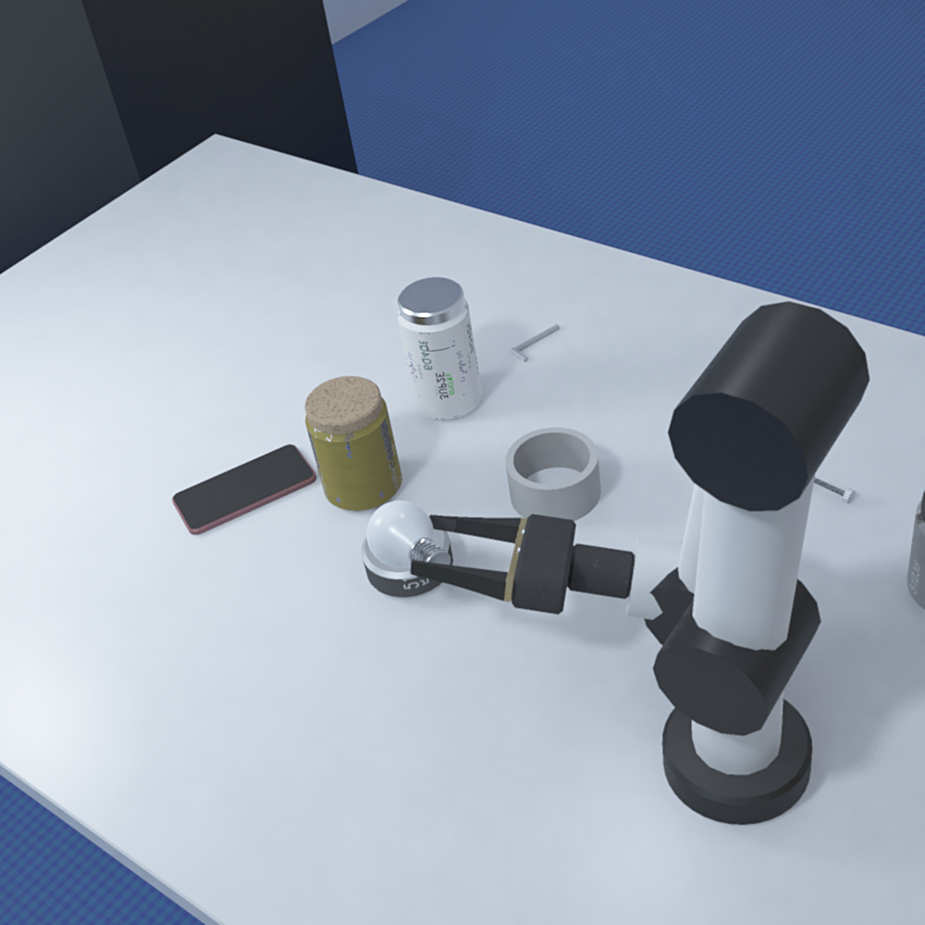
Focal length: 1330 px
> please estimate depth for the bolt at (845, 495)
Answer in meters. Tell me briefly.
Roughly 1.27 meters from the viewpoint.
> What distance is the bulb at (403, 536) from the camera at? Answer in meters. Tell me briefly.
It's about 1.12 meters away.
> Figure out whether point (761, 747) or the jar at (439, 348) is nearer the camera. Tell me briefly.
Point (761, 747) is closest.
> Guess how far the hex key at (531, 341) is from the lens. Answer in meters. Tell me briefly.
The depth is 1.53 meters.
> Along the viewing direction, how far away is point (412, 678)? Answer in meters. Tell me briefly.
It's about 1.19 meters away.
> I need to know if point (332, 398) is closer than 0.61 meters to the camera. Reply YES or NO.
NO.
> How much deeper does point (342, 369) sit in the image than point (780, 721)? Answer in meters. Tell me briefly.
The gap is 0.52 meters.
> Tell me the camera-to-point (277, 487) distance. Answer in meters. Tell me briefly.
The camera is 1.39 meters from point (277, 487).
